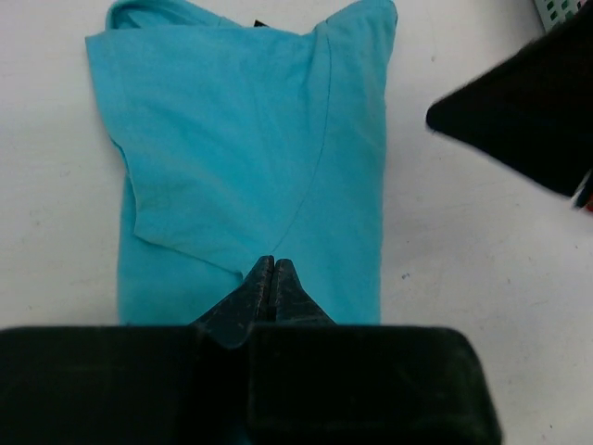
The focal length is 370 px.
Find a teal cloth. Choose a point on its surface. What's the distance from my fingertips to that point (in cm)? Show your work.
Where the fingertips would meet: pixel (276, 267), depth ~ 14.9 cm
Teal cloth: pixel (246, 132), depth ~ 26.0 cm
Ahead = object depth - fingertip depth = 26.0 - 14.9 = 11.1 cm
Right of the fingertips ~ -2.6 cm
Down from the fingertips ~ -8.4 cm
Straight-line distance = sqrt(ahead**2 + right**2 + down**2) = sqrt(11.1**2 + (-2.6)**2 + (-8.4)**2) = 14.2 cm
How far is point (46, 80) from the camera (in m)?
0.247
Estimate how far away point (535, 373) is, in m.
0.295
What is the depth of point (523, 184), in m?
0.323
